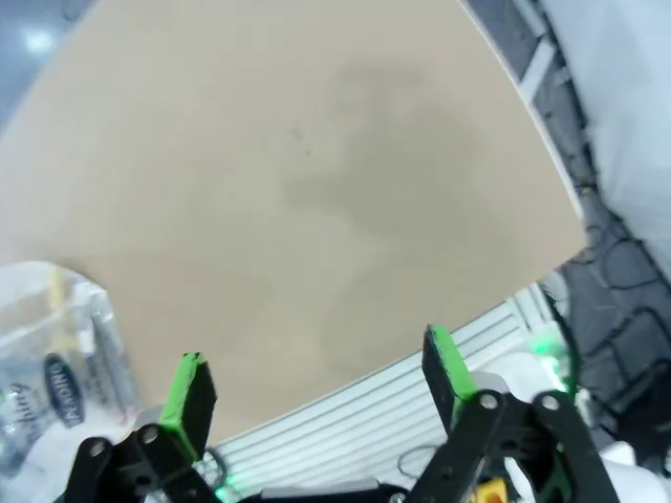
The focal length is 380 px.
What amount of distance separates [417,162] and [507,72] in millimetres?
144

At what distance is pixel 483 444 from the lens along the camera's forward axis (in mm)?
83

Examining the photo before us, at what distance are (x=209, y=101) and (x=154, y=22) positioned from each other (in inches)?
4.97

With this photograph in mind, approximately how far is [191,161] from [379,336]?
302 millimetres

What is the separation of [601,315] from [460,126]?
4.489ft

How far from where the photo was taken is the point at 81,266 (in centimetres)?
45.1

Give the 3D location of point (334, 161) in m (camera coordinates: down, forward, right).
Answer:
(-0.102, 0.386, -0.001)

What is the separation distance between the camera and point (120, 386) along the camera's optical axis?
19.36 inches

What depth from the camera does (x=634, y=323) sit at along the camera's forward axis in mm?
1267

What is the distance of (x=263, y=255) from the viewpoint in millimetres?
426

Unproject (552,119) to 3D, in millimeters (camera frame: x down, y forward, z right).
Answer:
(-479, 1092, 742)

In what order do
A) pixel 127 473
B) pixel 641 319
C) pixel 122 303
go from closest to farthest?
pixel 127 473 < pixel 122 303 < pixel 641 319

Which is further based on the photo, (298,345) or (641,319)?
(641,319)

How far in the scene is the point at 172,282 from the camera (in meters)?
0.45

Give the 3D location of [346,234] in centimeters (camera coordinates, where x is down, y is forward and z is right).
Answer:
(-2.7, 41.2, 1.1)

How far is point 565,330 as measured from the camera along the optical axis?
2.124ft

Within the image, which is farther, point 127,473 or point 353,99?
point 353,99

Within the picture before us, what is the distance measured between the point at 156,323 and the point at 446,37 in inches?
19.55

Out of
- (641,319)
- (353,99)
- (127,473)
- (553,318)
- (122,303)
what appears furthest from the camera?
(641,319)

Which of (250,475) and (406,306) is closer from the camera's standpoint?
(406,306)

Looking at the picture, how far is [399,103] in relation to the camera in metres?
0.36

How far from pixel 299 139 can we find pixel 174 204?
165 mm

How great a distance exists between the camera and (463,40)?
332 millimetres
